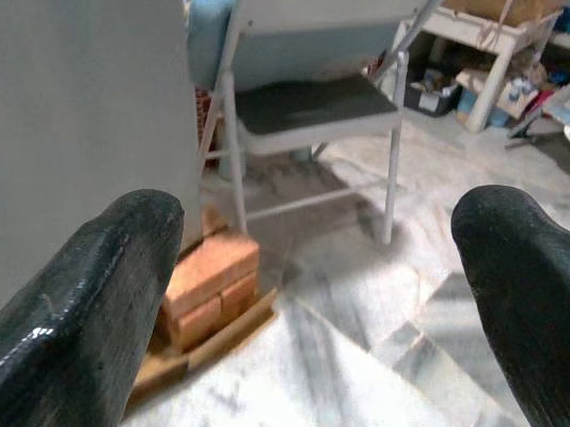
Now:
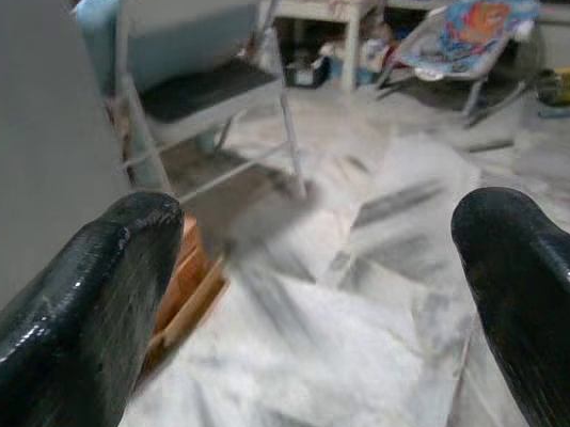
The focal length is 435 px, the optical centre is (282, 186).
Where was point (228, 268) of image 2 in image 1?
[281, 300]
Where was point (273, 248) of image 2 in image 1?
[336, 292]
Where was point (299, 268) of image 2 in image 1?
[357, 326]
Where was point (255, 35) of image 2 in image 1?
[386, 54]
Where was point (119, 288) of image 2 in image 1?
on the gripper
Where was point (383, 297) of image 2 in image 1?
[444, 399]
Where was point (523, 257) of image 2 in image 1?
on the gripper
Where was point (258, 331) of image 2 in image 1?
[290, 386]
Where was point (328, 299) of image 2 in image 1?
[378, 377]
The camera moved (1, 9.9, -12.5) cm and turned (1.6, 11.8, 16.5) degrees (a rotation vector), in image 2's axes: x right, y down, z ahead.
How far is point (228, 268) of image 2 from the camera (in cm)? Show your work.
Match in image 1: (281, 300)
Lens distortion: small
With the camera's turn undone = (281, 300) rotated by (-1.6, -11.8, -16.5) degrees = (226, 323)
Disparity in y = 323 - 268 = 55 px
Pixels from centre = 323 - 186 = 137 px
Depth = (focal length * move down - pixels from centre * move ahead) / disparity = (435 * 9.9 - 137 * (-12.5)) / 55 = (4306.5 - (-1712.5)) / 55 = 6019 / 55 = 109.4 cm
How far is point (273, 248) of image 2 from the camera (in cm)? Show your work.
Match in image 1: (336, 292)
Lens distortion: small
With the camera's turn undone = (336, 292) rotated by (-1.6, -11.8, -16.5) degrees = (277, 297)
Disparity in y = 297 - 248 = 49 px
Pixels from centre = 297 - 186 = 111 px
Depth = (focal length * move down - pixels from centre * move ahead) / disparity = (435 * 9.9 - 111 * (-12.5)) / 49 = (4306.5 - (-1387.5)) / 49 = 5694 / 49 = 116.2 cm
